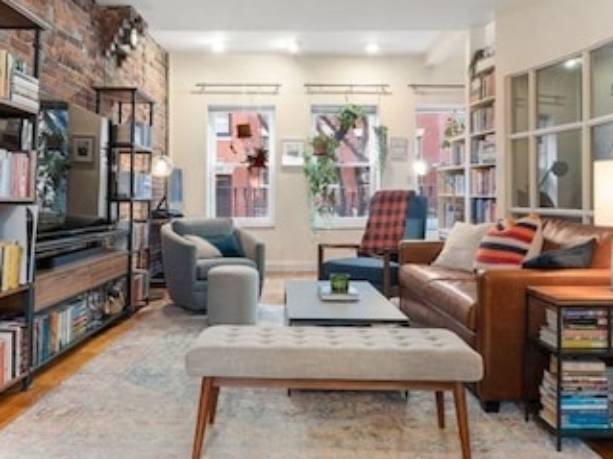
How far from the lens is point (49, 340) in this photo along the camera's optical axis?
349 cm

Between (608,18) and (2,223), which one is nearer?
(2,223)

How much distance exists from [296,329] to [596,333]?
1.24 m

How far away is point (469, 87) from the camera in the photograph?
5.85m

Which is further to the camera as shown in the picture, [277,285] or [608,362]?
[277,285]

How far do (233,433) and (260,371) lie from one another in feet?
1.52

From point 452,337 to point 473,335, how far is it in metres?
0.45

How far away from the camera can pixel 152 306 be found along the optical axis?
535 centimetres

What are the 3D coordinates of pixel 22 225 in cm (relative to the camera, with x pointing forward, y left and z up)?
(299, 144, 2)

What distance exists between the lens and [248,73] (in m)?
7.40

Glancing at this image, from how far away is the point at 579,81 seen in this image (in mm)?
4083

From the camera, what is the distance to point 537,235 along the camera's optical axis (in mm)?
3855

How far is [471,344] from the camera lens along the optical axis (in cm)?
291

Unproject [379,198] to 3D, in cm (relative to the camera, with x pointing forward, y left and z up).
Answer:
(597, -73, 32)

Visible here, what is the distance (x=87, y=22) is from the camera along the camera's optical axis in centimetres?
461

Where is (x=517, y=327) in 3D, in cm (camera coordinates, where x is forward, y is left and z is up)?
(278, -97, -45)

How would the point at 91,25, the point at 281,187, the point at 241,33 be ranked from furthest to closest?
the point at 281,187, the point at 241,33, the point at 91,25

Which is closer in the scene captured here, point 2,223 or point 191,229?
point 2,223

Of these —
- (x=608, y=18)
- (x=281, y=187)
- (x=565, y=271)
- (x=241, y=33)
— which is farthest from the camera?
(x=281, y=187)

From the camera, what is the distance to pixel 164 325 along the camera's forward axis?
4.58m

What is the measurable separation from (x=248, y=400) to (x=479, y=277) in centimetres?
126

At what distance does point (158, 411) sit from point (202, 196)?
193 inches

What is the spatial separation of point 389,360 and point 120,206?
3641 millimetres
